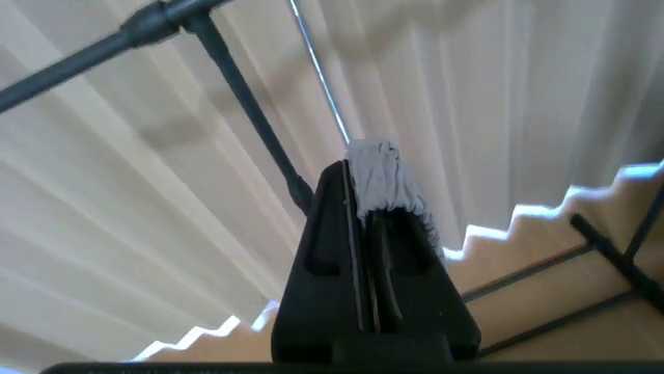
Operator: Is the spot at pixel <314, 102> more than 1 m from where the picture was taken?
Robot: Nope
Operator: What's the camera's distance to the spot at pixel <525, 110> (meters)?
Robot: 0.898 m
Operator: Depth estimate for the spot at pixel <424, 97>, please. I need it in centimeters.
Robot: 76.5 cm
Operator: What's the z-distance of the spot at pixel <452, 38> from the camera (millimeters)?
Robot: 727 mm
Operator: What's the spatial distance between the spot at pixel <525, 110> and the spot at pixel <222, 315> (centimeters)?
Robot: 123.2 cm
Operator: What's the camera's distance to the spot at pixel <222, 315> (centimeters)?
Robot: 129.0 cm
